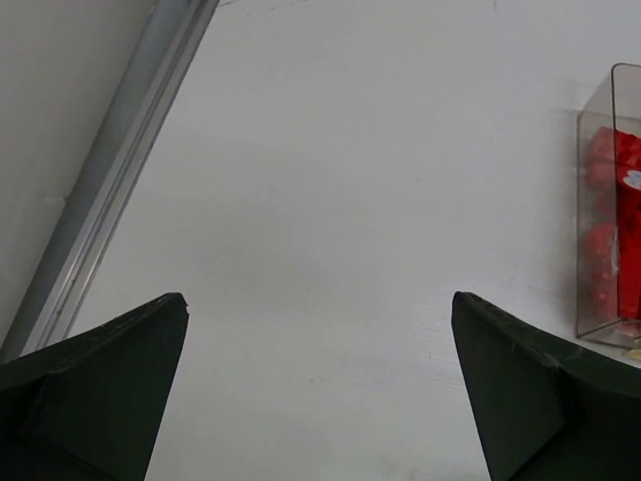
The z-distance from the camera to the surface at <372, 440> is 31.8cm.
Taking depth into account, the surface at <372, 440> and the surface at <620, 188> are 27.7cm apart.
The camera is separated from the surface at <201, 93> by 44.9cm.
The surface at <620, 188> is at a depth of 35.1cm.
The surface at <551, 75> sits 43.9cm from the camera.
The range from the camera to the surface at <345, 287> is 36.4cm.
The surface at <565, 0> is at a depth of 47.6cm.
